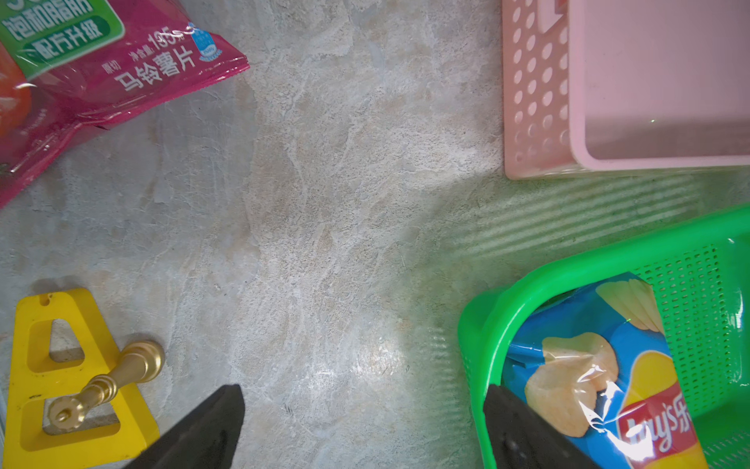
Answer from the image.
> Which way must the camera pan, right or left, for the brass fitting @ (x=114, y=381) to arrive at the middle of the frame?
Left.
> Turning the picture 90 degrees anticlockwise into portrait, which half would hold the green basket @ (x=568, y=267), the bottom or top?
Top.
